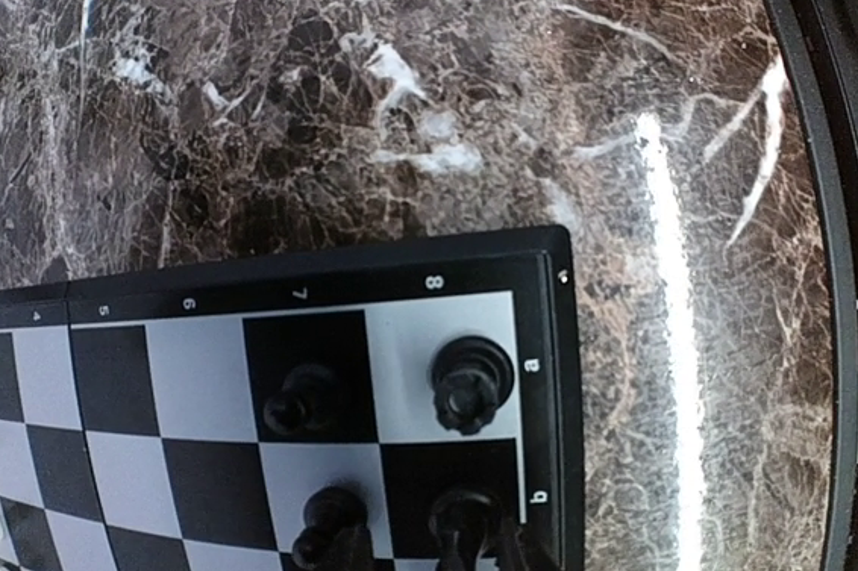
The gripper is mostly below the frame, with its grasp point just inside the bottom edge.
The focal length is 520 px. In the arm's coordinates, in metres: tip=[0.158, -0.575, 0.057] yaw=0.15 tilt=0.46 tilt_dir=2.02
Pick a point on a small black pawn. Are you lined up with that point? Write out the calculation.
Small black pawn: at (334, 509)
Spot straight below the gripper: (446, 511)
Gap right in the picture ≈ -0.026 m
Gap up in the picture ≈ 0.001 m
Picture right, in the arm's axes = (cos(yaw), sin(yaw)) = (cos(0.15), sin(0.15)) = (0.989, 0.149)
Picture up, in the arm's axes = (-sin(yaw), cos(yaw)) = (-0.149, 0.989)
Move = gap right * picture right + gap up * picture up = -0.026 * (0.989, 0.149) + 0.001 * (-0.149, 0.989) = (-0.026, -0.003) m
Target = tip + move = (0.158, -0.575) + (-0.026, -0.003) = (0.132, -0.578) m
Distance to move = sqrt((-0.026)^2 + (-0.003)^2) = 0.026 m
Lined up (within 0.02 m)? 0.026 >= 0.02, so no
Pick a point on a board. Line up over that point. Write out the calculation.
Board: at (135, 471)
Spot straight below the gripper: (446, 511)
Gap right in the picture ≈ -0.091 m
Gap up in the picture ≈ 0.000 m
Picture right, in the arm's axes = (cos(yaw), sin(yaw)) = (cos(0.15), sin(0.15)) = (0.989, 0.149)
Picture up, in the arm's axes = (-sin(yaw), cos(yaw)) = (-0.149, 0.989)
Move = gap right * picture right + gap up * picture up = -0.091 * (0.989, 0.149) + 0.000 * (-0.149, 0.989) = (-0.090, -0.014) m
Target = tip + move = (0.158, -0.575) + (-0.090, -0.014) = (0.068, -0.589) m
Distance to move = sqrt((-0.090)^2 + (-0.014)^2) = 0.091 m
Already lined up (within 0.02 m)? 0.091 >= 0.02, so no
